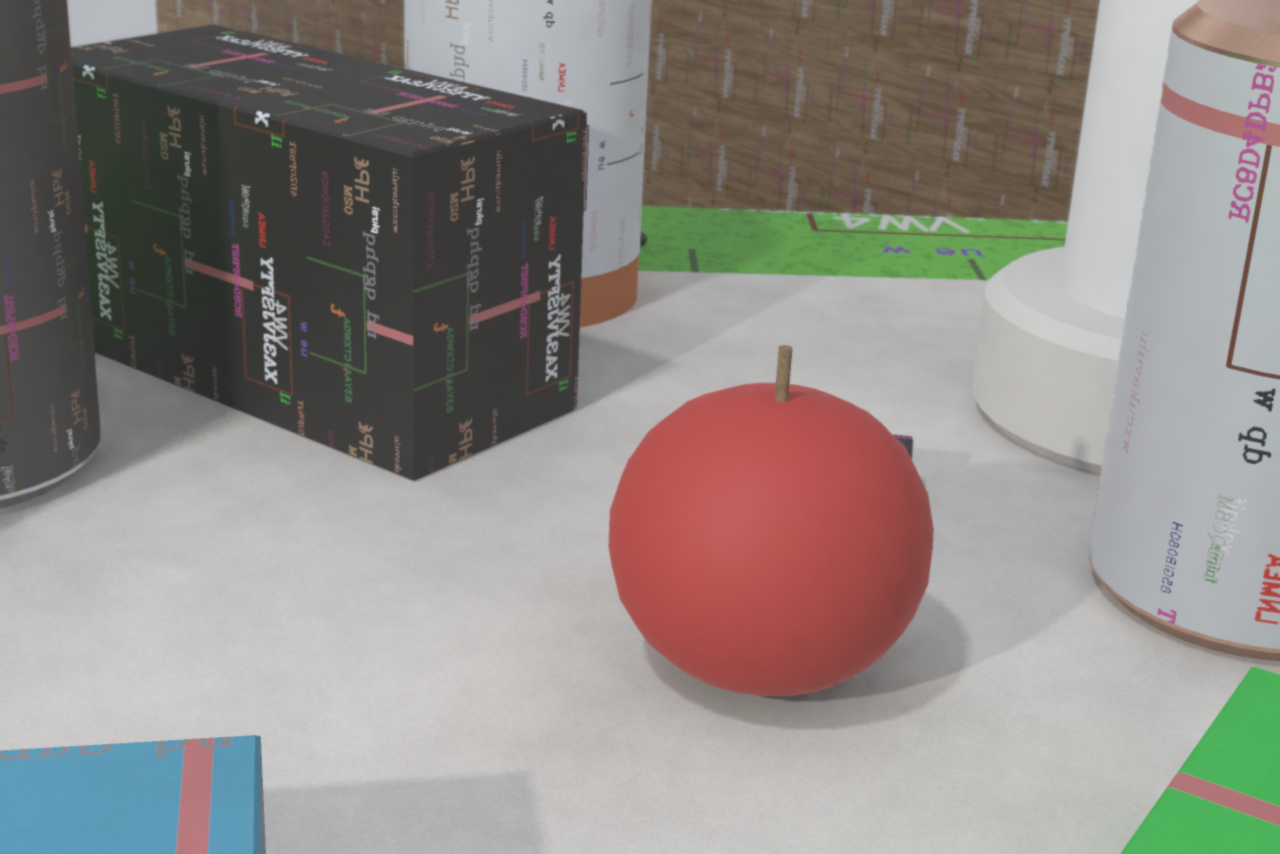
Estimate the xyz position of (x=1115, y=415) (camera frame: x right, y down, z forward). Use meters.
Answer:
(0.098, -0.002, 0.376)

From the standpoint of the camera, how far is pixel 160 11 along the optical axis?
5128mm

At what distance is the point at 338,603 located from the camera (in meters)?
0.369

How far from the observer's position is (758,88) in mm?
3545

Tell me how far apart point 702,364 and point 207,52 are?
154mm

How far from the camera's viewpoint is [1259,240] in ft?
1.092

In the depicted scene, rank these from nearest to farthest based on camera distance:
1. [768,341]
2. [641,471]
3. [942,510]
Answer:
[641,471] < [942,510] < [768,341]

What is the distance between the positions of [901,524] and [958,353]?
20.4 cm

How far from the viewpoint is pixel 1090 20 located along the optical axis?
2.976 metres

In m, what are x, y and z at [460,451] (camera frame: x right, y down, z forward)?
(-0.042, 0.006, 0.433)

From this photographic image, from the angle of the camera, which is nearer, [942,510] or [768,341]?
[942,510]

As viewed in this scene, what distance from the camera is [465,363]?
0.425 m

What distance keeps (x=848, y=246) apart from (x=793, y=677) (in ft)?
0.996

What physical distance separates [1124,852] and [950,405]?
0.776 ft

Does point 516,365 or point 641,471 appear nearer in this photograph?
point 641,471

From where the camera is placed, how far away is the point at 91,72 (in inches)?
17.80

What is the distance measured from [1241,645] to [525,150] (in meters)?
0.190

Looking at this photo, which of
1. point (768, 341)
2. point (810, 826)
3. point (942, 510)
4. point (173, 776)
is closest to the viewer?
point (173, 776)

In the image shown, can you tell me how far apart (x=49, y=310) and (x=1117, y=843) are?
243 mm

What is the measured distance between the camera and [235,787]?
250 millimetres

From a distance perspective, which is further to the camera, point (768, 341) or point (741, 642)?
point (768, 341)

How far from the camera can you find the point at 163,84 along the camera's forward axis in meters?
0.439

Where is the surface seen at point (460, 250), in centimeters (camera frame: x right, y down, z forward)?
(-4.1, -4.0, 41.3)
